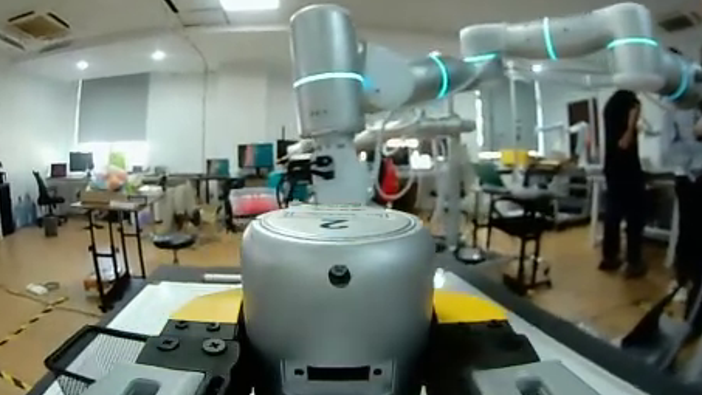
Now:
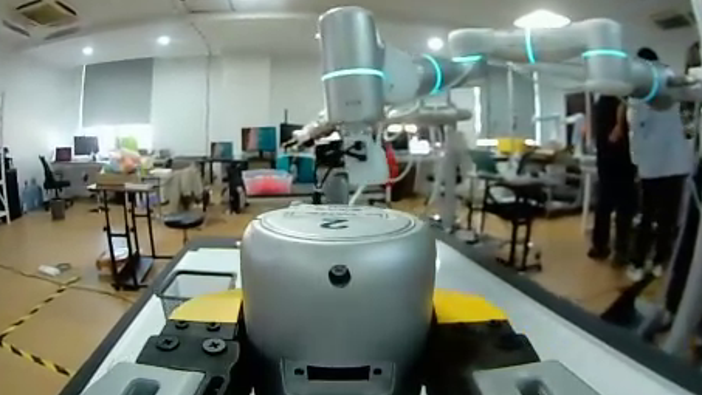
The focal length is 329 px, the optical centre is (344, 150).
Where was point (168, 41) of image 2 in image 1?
[163, 55]
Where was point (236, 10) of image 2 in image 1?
[231, 22]
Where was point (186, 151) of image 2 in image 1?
[182, 168]
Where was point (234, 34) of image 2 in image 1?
[230, 48]
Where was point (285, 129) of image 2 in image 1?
[282, 145]
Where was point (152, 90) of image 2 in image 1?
[148, 106]
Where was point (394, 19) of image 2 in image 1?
[388, 27]
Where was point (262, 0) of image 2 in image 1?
[258, 12]
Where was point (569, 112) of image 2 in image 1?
[572, 121]
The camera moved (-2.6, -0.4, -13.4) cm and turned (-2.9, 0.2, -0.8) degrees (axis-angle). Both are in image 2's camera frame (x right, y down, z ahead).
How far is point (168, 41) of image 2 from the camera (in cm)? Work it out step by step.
Match in image 1: (163, 55)
Lens distortion: too large to triangulate
Depth ≈ 405.9 cm
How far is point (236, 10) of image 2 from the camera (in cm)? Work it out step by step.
Match in image 1: (231, 22)
Lens distortion: too large to triangulate
Depth ≈ 365.0 cm
